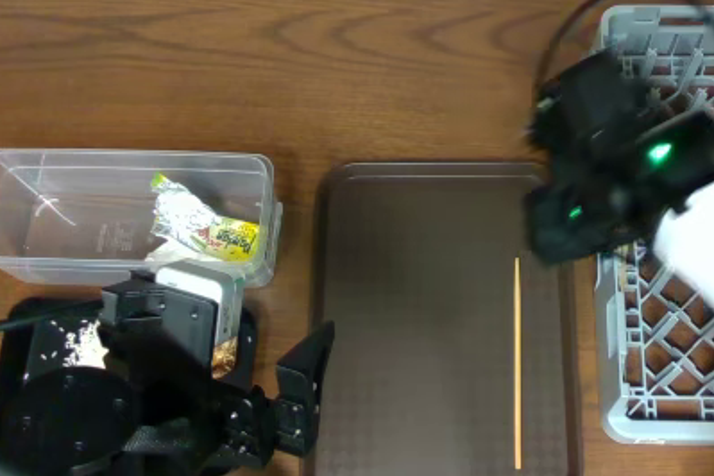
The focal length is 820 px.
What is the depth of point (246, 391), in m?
0.465
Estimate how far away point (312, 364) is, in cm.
48.7
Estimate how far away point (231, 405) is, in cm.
46.9
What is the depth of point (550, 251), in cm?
68.1
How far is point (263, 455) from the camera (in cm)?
49.1
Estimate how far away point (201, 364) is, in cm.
48.5
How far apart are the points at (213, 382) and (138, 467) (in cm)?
8.8
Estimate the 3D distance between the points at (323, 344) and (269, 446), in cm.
7.1
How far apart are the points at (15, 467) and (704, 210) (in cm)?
38.6
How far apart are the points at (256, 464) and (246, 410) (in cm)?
5.1
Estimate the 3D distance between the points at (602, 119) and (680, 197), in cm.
10.2
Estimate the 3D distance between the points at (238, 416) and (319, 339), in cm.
7.2
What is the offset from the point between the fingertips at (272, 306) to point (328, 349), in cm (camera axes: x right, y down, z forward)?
4.1, 2.7, -2.2
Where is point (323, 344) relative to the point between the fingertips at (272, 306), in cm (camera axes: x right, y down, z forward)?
4.0, 2.2, -4.0
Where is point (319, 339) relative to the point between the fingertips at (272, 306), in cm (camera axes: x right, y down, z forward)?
3.9, 1.8, -4.4
